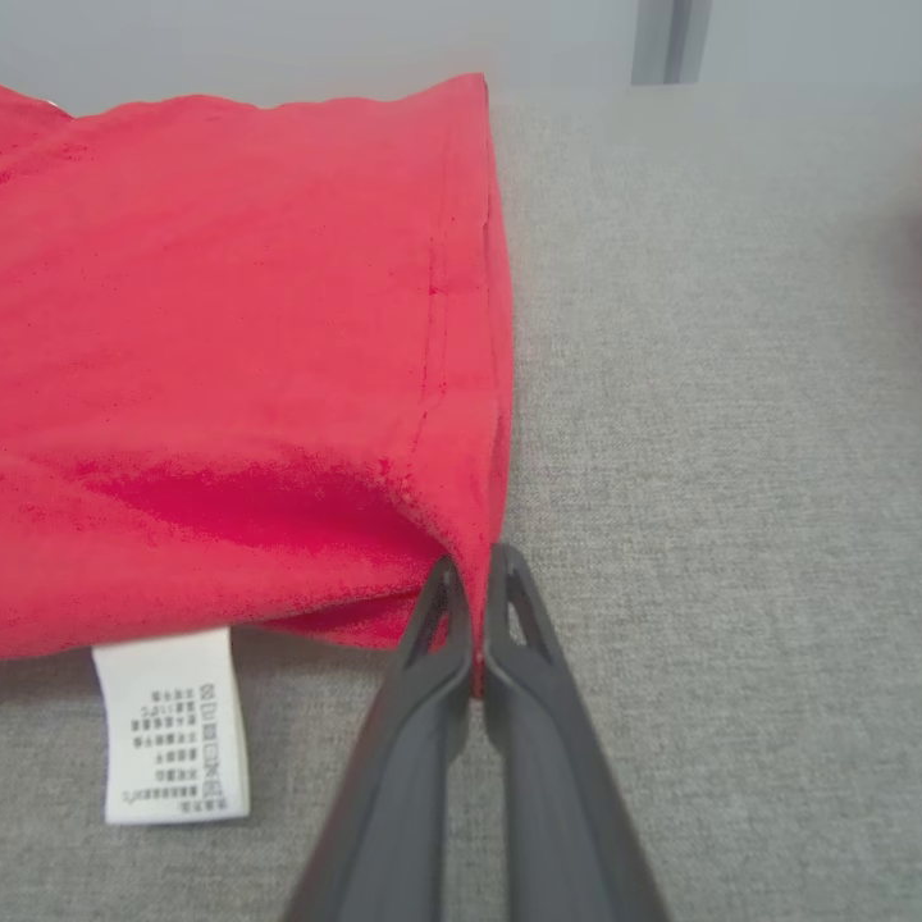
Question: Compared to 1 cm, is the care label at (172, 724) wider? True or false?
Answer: True.

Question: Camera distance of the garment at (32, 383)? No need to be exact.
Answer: 17 cm.

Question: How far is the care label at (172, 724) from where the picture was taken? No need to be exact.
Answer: 10 cm.

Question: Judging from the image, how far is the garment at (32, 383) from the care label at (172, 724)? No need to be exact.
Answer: 11 cm.

